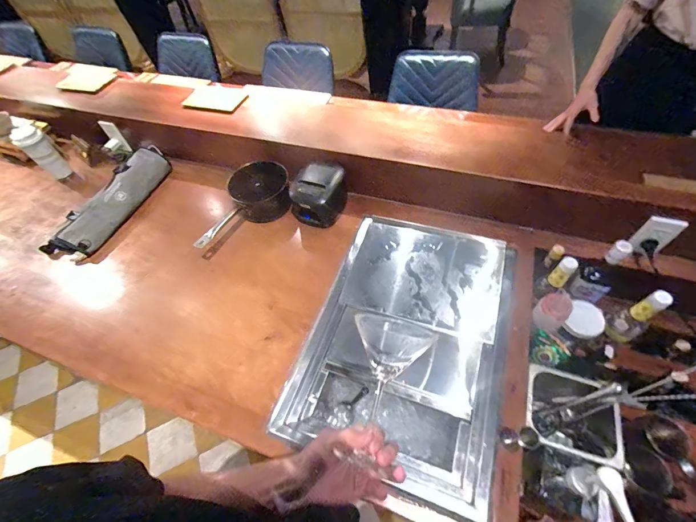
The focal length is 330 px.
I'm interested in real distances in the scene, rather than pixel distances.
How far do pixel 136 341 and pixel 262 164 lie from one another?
582 millimetres

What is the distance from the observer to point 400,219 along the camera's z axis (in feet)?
3.150

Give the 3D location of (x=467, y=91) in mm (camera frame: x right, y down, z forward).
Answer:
(503, -714, 1376)

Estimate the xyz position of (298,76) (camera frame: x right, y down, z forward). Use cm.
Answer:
(-23.8, -89.1, 157.8)

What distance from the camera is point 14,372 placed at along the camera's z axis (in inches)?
62.44

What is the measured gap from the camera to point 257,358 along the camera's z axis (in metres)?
0.754

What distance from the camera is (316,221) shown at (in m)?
0.977

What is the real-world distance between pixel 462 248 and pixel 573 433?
0.467m

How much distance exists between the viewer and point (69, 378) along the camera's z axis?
1637 mm

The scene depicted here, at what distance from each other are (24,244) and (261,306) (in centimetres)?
88.1

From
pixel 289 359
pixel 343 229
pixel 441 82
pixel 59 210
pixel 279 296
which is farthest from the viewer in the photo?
pixel 441 82

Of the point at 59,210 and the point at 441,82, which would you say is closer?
the point at 59,210

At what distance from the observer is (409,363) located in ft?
2.465

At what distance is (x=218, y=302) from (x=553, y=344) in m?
0.816

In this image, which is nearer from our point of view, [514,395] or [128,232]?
[514,395]

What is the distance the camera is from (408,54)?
1387 mm

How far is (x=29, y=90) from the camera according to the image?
143.2 cm

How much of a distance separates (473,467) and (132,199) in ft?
3.904

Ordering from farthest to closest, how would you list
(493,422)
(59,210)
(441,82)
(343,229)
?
(441,82)
(59,210)
(343,229)
(493,422)

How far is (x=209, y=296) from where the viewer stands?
85.8cm

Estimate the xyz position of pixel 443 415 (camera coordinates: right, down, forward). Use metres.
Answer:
(0.231, 0.375, 0.791)

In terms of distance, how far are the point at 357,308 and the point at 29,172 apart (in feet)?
4.493

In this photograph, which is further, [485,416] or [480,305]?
[480,305]
